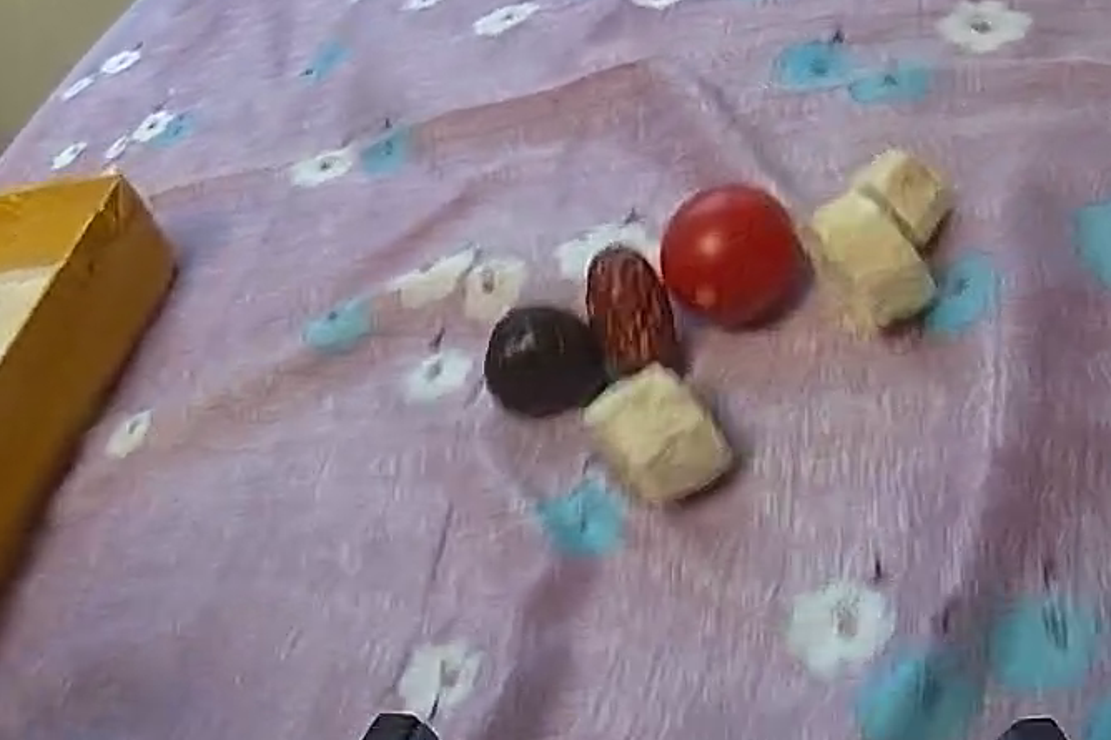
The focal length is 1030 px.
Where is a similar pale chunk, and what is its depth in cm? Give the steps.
Position in the image: (651, 426)
Edges: (617, 383), (696, 492)
Span in the image = sqrt((696 - 617)^2 + (492 - 383)^2) = 135 px
Real span: about 2.5 cm
Distance from the camera = focal length * real span / span in the image = 1030 * 2.5 / 135 = 19.1 cm
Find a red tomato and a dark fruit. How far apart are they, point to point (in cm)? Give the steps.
Red tomato: pixel (734, 260), depth: about 20.6 cm
Dark fruit: pixel (541, 366), depth: about 21.6 cm
Gap across the image: about 4.6 cm
Depth gap = 21.6 - 20.6 = 1.0 cm
Straight-line distance = sqrt(gap across the image^2 + depth gap^2) = sqrt(4.6^2 + 1.0^2) = 4.7 cm
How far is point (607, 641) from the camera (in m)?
0.187
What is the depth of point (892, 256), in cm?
19.4
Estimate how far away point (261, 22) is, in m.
0.434
